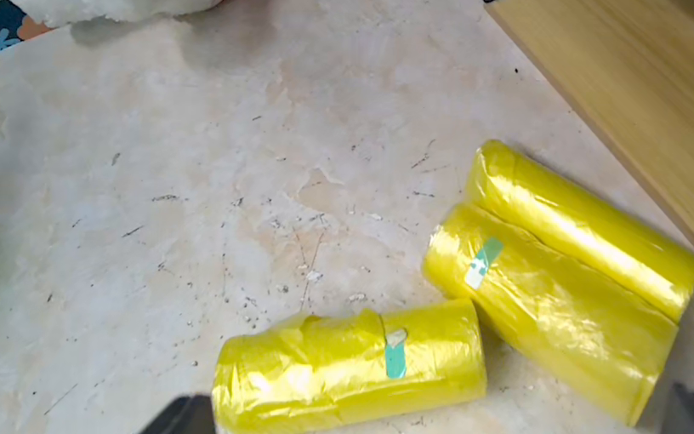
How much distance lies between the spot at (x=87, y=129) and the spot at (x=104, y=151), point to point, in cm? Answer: roughly 4 cm
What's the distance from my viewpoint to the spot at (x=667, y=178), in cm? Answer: roughly 37 cm
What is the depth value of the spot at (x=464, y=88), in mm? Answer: roughly 461 mm
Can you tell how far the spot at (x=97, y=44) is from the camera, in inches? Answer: roughly 23 in
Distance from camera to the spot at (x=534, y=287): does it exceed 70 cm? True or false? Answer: false
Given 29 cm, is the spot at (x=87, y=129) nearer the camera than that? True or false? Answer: false
